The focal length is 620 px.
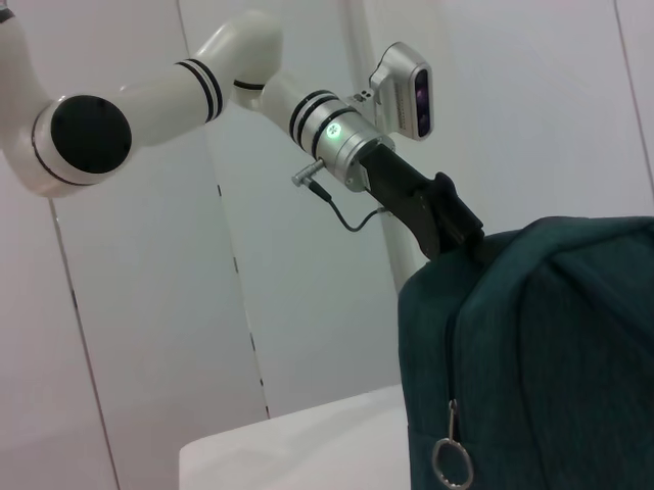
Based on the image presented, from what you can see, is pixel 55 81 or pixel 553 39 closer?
pixel 553 39

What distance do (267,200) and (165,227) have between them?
0.24 meters

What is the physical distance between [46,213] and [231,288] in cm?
43.2

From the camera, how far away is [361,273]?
1452 millimetres

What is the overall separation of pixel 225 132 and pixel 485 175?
2.171 feet

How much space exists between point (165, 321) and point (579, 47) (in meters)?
1.05

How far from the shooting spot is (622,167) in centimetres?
70.3

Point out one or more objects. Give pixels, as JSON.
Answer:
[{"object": "bag", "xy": [553, 347]}]

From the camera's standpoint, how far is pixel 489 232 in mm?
1002

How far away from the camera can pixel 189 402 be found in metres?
1.43

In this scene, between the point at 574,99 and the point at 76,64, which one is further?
the point at 76,64

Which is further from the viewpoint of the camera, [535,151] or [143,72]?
[143,72]

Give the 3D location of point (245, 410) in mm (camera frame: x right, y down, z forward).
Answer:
(-210, 390, 1477)

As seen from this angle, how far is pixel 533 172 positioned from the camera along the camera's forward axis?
858 mm

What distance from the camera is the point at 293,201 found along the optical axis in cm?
143.0

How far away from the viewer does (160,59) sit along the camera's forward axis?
1382 mm

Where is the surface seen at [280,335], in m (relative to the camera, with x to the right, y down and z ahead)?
(-0.127, 0.210, 1.471)

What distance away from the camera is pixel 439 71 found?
3.443 ft
